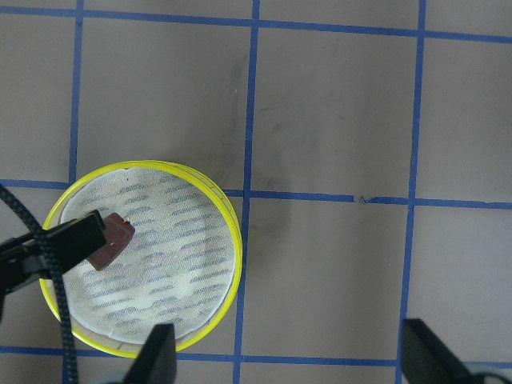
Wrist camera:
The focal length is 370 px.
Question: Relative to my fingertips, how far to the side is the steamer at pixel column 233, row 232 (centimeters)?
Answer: That's 4.0 cm to the left.

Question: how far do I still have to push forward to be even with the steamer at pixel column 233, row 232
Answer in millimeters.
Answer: 253 mm from the fingertips.

